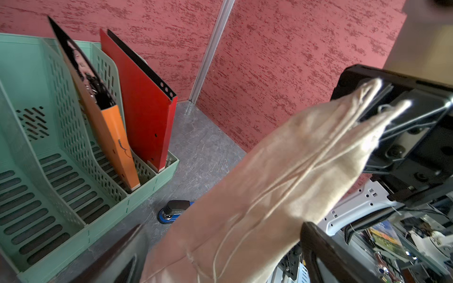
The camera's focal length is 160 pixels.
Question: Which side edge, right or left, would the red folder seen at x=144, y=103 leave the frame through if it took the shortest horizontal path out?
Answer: left

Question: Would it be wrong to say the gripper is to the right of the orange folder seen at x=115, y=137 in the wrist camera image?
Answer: no

